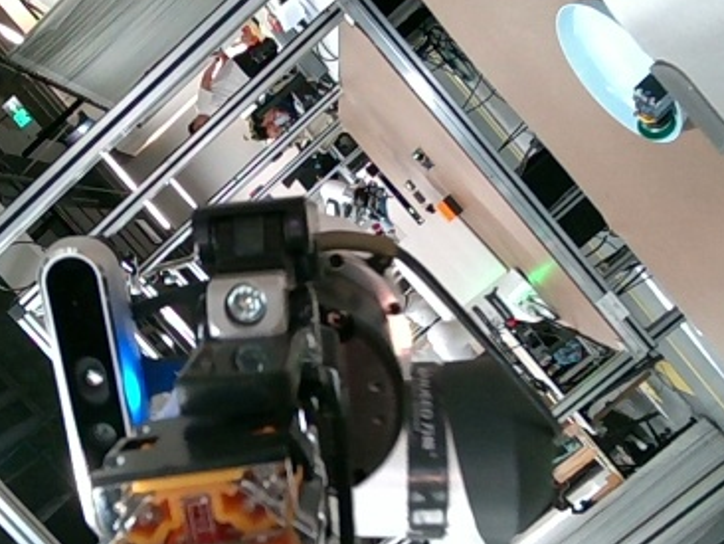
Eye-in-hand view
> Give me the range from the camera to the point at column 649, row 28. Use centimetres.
41.2 cm
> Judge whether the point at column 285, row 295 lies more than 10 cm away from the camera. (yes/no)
Yes
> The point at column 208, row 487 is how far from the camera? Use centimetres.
12.3 cm
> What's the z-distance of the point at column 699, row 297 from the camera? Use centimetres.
126.0 cm
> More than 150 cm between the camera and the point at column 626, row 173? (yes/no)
No
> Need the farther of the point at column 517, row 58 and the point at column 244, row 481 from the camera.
The point at column 517, row 58
